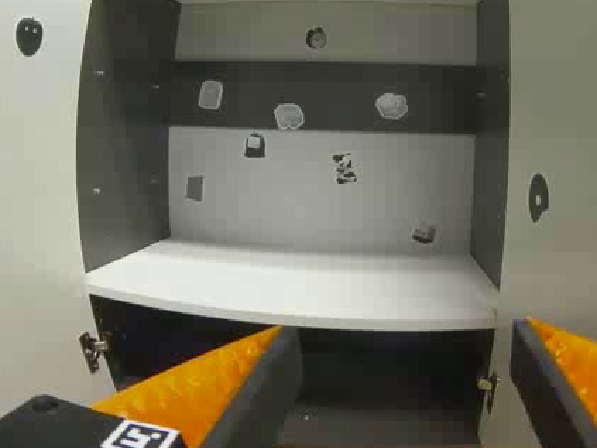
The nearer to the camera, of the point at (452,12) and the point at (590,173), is the point at (590,173).
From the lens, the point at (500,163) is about 48 centimeters away.
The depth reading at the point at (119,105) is 55 centimeters.
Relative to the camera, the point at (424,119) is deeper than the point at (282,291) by 12 centimeters.
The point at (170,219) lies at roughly 77 centimeters from the camera.
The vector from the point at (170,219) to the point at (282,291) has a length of 33 centimeters.
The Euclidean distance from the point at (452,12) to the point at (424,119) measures 20 centimeters.
